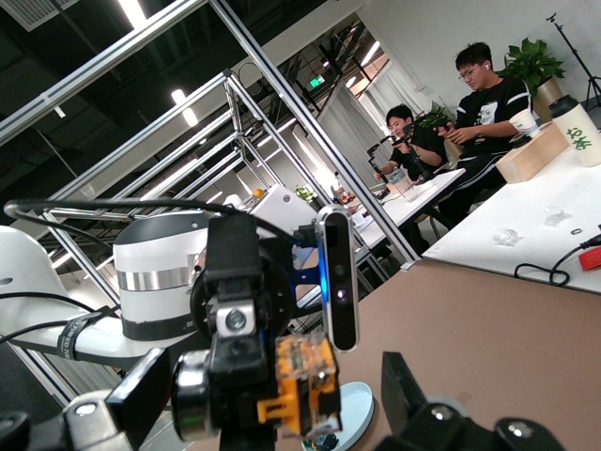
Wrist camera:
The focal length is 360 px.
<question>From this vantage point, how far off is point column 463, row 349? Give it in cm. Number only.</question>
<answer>71.9</answer>
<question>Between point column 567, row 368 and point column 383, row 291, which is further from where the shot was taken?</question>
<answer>point column 383, row 291</answer>
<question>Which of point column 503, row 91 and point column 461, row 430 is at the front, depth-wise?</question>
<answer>point column 461, row 430</answer>
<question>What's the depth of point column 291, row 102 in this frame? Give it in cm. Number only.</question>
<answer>119.6</answer>
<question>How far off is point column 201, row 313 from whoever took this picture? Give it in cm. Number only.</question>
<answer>21.5</answer>
